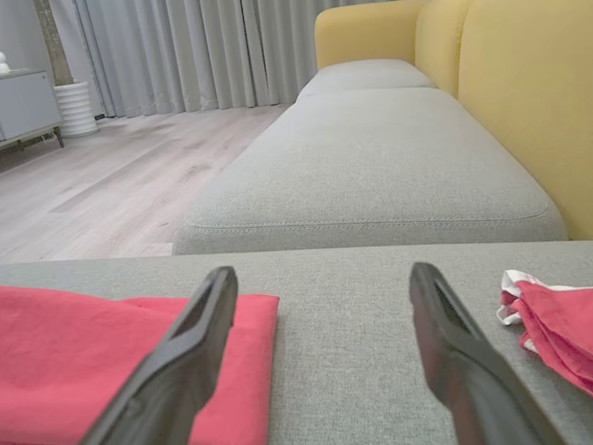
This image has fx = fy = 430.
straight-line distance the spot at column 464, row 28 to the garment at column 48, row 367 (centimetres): 149.3
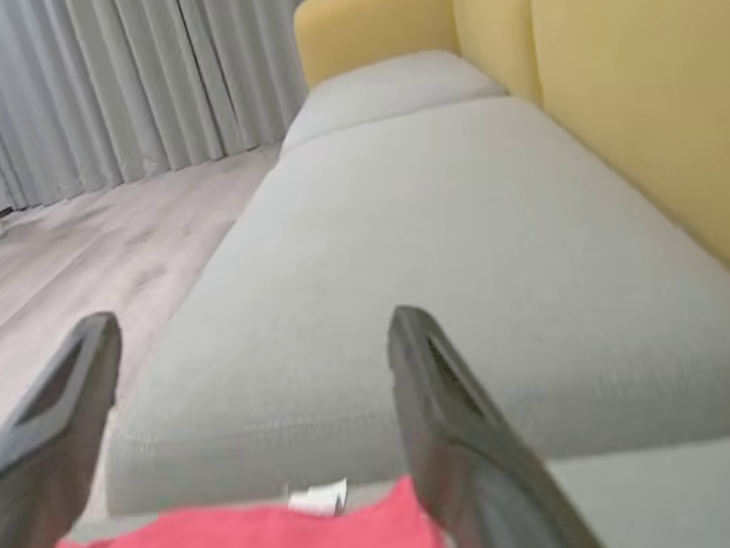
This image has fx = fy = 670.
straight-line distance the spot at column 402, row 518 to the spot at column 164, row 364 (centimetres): 35.5
